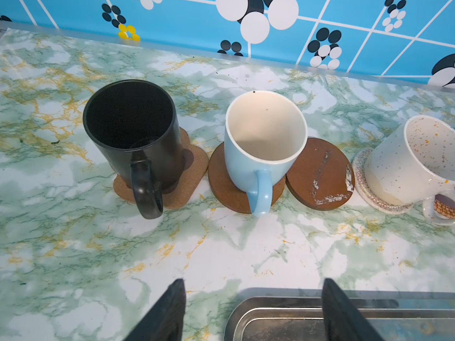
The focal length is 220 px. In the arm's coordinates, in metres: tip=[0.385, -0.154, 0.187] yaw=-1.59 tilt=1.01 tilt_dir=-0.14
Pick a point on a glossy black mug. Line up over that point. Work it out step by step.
Glossy black mug: at (132, 132)
Where the gripper would land: (222, 298)
Offset right in the image ≈ -0.121 m
Offset up in the image ≈ 0.164 m
Image right, in the arm's axes = (cos(yaw), sin(yaw)) = (cos(-1.59), sin(-1.59)) = (-0.019, -1.000)
Image up, in the arm's axes = (-sin(yaw), cos(yaw)) = (1.000, -0.019)
Move = offset right × image right + offset up × image up = -0.121 × (-0.019, -1.000) + 0.164 × (1.000, -0.019) = (0.166, 0.118) m
Target = tip + move = (0.385, -0.154) + (0.166, 0.118) = (0.551, -0.036) m
Distance to move = √(0.166² + 0.118²) = 0.204 m
Lined up already (within 0.02 m)? 0.204 ≥ 0.02, so no
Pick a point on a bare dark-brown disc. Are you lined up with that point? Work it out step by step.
Bare dark-brown disc: at (320, 172)
Where the gripper would land: (222, 298)
Offset right in the image ≈ 0.135 m
Offset up in the image ≈ 0.151 m
Image right, in the arm's axes = (cos(yaw), sin(yaw)) = (cos(-1.59), sin(-1.59)) = (-0.019, -1.000)
Image up, in the arm's axes = (-sin(yaw), cos(yaw)) = (1.000, -0.019)
Move = offset right × image right + offset up × image up = 0.135 × (-0.019, -1.000) + 0.151 × (1.000, -0.019) = (0.148, -0.138) m
Target = tip + move = (0.385, -0.154) + (0.148, -0.138) = (0.533, -0.292) m
Distance to move = √(0.148² + (-0.138)²) = 0.202 m
Lined up (within 0.02 m)? 0.202 ≥ 0.02, so no
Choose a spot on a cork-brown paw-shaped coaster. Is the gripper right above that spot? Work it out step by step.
Cork-brown paw-shaped coaster: at (193, 180)
Where the gripper would land: (222, 298)
Offset right in the image ≈ -0.046 m
Offset up in the image ≈ 0.130 m
Image right, in the arm's axes = (cos(yaw), sin(yaw)) = (cos(-1.59), sin(-1.59)) = (-0.019, -1.000)
Image up, in the arm's axes = (-sin(yaw), cos(yaw)) = (1.000, -0.019)
Move = offset right × image right + offset up × image up = -0.046 × (-0.019, -1.000) + 0.130 × (1.000, -0.019) = (0.131, 0.044) m
Target = tip + move = (0.385, -0.154) + (0.131, 0.044) = (0.516, -0.110) m
Distance to move = √(0.131² + 0.044²) = 0.138 m
Lined up (within 0.02 m)? 0.138 ≥ 0.02, so no
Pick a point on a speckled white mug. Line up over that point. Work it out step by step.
Speckled white mug: at (416, 159)
Where the gripper would land: (222, 298)
Offset right in the image ≈ 0.203 m
Offset up in the image ≈ 0.124 m
Image right, in the arm's axes = (cos(yaw), sin(yaw)) = (cos(-1.59), sin(-1.59)) = (-0.019, -1.000)
Image up, in the arm's axes = (-sin(yaw), cos(yaw)) = (1.000, -0.019)
Move = offset right × image right + offset up × image up = 0.203 × (-0.019, -1.000) + 0.124 × (1.000, -0.019) = (0.120, -0.205) m
Target = tip + move = (0.385, -0.154) + (0.120, -0.205) = (0.505, -0.359) m
Distance to move = √(0.120² + (-0.205)²) = 0.238 m
Lined up already (within 0.02 m)? 0.238 ≥ 0.02, so no
